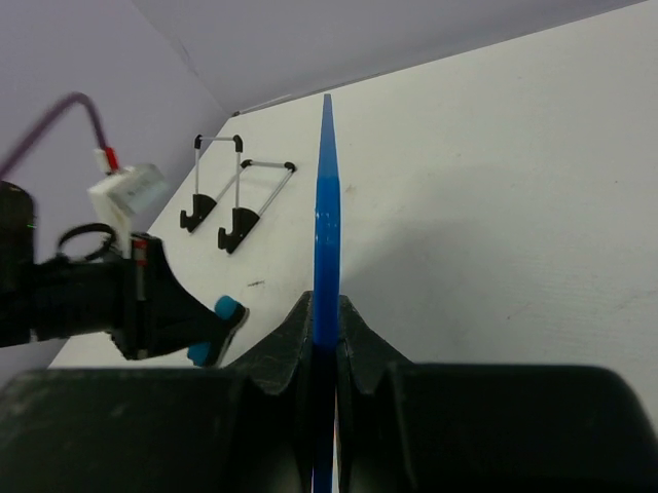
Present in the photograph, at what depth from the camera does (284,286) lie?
482 millimetres

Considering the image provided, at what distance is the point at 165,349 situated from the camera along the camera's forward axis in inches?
13.40

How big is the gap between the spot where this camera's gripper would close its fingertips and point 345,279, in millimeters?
287

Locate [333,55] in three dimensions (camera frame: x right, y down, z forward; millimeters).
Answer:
(13, -352, 748)

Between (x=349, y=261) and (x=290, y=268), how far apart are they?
3.35 inches

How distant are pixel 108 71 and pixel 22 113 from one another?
18.6 centimetres

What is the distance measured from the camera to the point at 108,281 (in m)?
0.30

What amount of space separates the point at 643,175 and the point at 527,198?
0.282ft

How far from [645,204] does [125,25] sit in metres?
0.94

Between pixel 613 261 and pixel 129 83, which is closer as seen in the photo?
pixel 613 261

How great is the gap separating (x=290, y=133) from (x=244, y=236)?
0.795 ft

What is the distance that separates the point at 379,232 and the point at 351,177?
0.414ft

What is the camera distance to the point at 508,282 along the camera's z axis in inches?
13.04

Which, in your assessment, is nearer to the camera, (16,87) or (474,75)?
(474,75)

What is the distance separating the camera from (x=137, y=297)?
314mm

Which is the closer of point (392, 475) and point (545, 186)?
point (392, 475)

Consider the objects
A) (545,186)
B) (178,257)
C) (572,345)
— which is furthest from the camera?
(178,257)

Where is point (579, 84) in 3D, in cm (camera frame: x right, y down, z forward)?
(26.7, -17.0, 42.3)

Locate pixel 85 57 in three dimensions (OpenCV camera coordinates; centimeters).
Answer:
(-46.7, -36.6, 77.6)

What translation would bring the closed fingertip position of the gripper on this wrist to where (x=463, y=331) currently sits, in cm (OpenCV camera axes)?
(11.3, 5.1, 17.7)

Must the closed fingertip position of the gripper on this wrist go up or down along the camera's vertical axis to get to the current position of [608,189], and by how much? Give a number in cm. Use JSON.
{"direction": "up", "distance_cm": 6.5}

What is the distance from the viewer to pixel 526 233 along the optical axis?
1.146ft

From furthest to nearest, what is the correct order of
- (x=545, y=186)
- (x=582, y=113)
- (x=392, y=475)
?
1. (x=582, y=113)
2. (x=545, y=186)
3. (x=392, y=475)

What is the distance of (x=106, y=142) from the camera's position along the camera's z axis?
811 mm

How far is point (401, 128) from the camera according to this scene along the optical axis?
21.75 inches

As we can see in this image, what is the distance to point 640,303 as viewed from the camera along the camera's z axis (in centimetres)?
27.0

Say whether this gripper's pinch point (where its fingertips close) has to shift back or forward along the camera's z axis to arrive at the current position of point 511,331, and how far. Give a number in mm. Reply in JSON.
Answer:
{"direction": "forward", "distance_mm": 156}
